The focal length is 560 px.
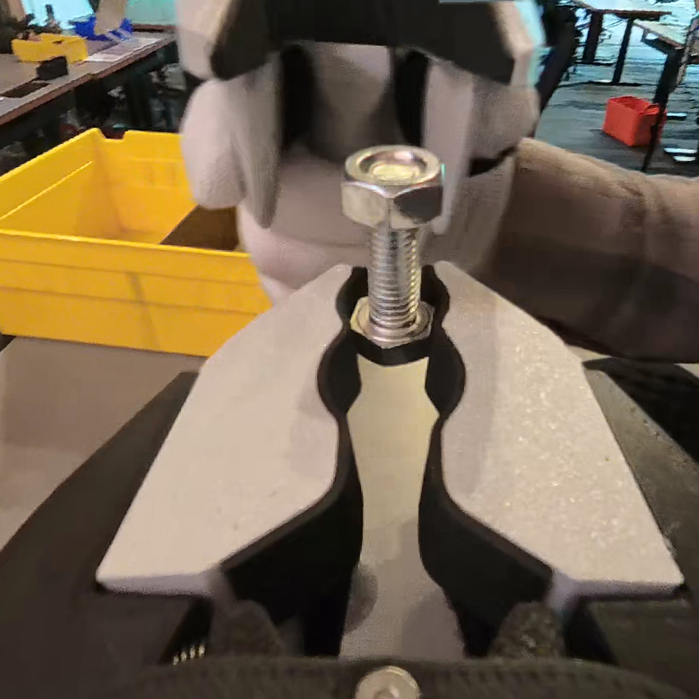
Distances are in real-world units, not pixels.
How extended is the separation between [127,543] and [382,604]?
24.3 cm

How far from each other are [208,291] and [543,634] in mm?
354

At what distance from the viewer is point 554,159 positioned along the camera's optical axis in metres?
0.262

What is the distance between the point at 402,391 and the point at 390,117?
255 mm

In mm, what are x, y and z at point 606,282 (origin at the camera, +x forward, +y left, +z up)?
(279, -136, 36)

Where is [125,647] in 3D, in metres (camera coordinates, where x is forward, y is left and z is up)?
(0.061, 0.022, -0.030)

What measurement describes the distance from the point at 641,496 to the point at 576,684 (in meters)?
0.029

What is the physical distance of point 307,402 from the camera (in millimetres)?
88

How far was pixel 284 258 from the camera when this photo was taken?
187mm

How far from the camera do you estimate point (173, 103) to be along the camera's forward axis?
15.175ft

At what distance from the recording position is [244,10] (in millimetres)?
97

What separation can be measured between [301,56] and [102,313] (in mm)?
312

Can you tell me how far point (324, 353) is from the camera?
0.322 feet

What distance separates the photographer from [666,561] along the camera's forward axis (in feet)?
0.208

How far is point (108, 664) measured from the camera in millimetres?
59

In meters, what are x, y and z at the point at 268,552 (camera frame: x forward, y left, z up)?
(0.068, 0.009, -0.023)

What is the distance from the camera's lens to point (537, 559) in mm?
65
